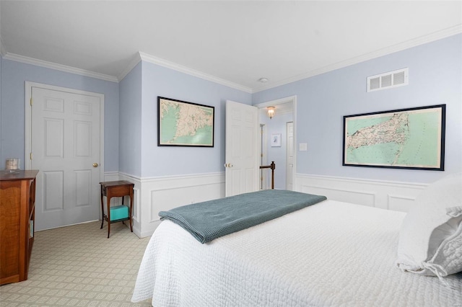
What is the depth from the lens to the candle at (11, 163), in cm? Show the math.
Opposite edges: (5, 164), (19, 164)
Actual span parallel to the image plane: about 17.7 cm
Span in the image = 19 - 5 = 14 px
Focal length: about 210 px
Distance from the camera = focal length * actual span / span in the image = 210 * 17.7 / 14 = 265.5 cm
